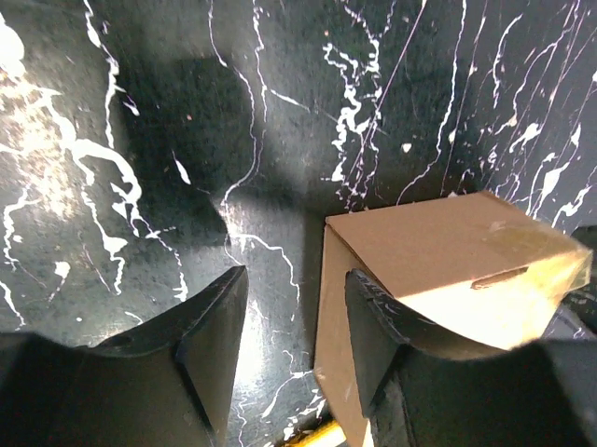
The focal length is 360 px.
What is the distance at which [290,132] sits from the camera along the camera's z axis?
0.15 m

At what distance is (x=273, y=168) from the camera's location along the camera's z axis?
15.1 cm

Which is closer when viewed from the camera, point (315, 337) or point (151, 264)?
point (151, 264)

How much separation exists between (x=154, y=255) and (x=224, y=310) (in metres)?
0.06

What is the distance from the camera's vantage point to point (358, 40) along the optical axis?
139 mm

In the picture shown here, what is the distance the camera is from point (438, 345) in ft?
0.23

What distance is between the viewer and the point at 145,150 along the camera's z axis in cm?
12.9

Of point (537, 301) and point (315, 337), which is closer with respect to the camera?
point (537, 301)

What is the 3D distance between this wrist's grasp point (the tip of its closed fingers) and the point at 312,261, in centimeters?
3.7

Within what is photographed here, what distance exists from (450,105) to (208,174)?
11.6 centimetres

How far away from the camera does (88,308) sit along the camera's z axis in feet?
0.49

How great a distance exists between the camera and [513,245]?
0.16 metres

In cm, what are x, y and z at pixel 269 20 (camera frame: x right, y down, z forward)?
(-1.1, -7.1, 12.4)

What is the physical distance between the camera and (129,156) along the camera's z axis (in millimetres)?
128

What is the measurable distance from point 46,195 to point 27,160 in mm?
13

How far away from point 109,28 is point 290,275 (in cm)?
12.5

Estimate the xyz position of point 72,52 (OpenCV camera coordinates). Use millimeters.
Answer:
(-68, -52, 108)

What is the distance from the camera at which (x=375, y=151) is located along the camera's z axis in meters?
0.17

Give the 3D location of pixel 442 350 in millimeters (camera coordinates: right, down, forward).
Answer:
(26, 22, 65)

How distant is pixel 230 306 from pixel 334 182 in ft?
0.26

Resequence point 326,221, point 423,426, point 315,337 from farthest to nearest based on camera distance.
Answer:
1. point 315,337
2. point 326,221
3. point 423,426

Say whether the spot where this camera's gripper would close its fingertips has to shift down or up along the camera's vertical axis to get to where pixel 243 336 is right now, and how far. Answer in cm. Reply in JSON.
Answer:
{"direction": "down", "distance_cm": 3.9}

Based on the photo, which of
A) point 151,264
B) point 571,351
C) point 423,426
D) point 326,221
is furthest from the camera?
point 326,221

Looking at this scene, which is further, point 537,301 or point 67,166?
point 537,301

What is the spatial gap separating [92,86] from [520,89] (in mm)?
191

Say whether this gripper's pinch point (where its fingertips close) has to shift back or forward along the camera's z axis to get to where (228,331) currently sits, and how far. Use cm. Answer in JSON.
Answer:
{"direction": "back", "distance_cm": 4.0}

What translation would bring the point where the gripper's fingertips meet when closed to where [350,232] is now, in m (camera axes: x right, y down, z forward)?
(0.024, -0.017, 0.012)
